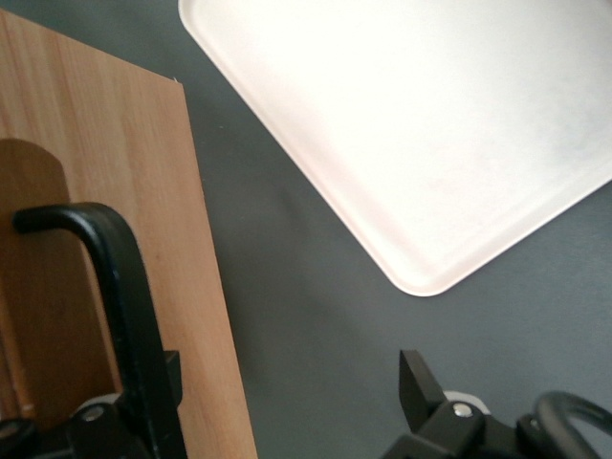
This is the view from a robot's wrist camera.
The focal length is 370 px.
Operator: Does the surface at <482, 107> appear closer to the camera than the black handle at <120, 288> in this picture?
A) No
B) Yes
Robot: A
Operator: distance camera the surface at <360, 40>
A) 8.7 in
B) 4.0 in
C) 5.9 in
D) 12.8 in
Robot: D
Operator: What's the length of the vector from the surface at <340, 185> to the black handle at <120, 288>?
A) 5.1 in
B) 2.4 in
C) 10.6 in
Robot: C
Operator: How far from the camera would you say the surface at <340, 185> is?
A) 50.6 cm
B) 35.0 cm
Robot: B
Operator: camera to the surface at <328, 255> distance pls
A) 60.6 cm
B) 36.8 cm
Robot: B
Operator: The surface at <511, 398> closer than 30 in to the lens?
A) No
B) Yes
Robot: B
